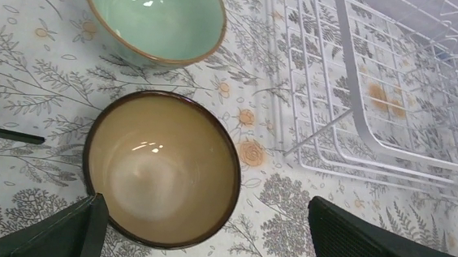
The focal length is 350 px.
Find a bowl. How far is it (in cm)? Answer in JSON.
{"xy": [162, 162], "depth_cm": 28.6}
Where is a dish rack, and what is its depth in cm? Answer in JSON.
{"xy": [396, 127], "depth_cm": 48.5}
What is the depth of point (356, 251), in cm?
9.9
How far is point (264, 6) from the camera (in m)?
0.436
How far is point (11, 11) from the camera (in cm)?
28.3
